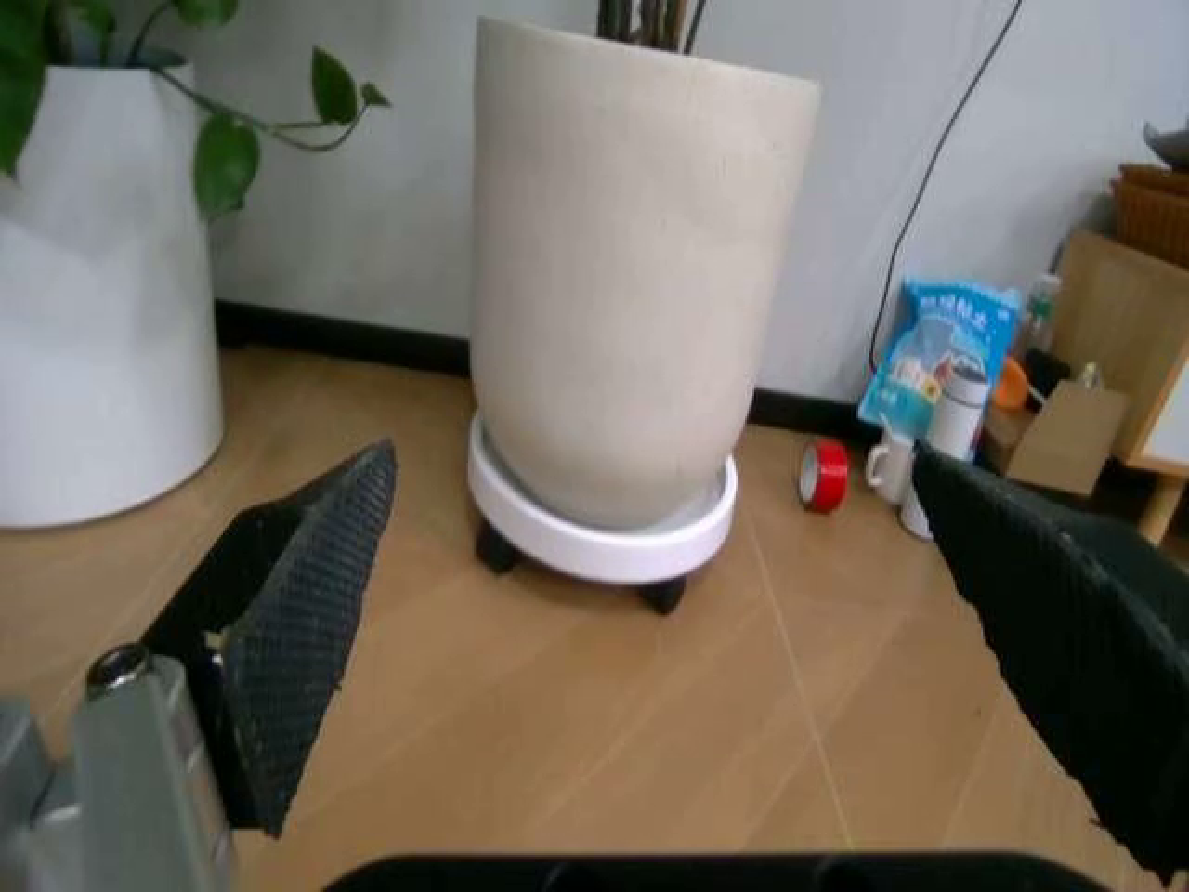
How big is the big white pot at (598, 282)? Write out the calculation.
Actual size ≈ 33.3 cm
Opposite edges: (476, 259), (766, 314)
Apparent size = √((766 − 476)² + (314 − 259)²) = 295 px
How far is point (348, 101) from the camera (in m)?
0.712
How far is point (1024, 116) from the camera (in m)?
1.051
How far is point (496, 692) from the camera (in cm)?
67.2
